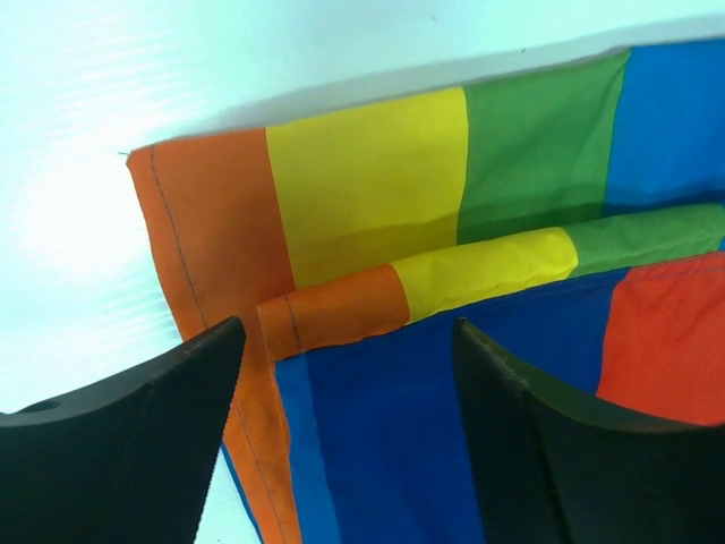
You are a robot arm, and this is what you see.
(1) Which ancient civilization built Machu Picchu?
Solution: Machu Picchu was built by the Inca in the 15th century.
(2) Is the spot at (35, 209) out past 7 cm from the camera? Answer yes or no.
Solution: Yes
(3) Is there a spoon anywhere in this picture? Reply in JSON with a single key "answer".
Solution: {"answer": "no"}
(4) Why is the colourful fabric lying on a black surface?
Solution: The surface under the fabric is actually pale, close to white, not black.
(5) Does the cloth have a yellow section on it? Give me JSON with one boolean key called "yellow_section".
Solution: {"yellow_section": true}
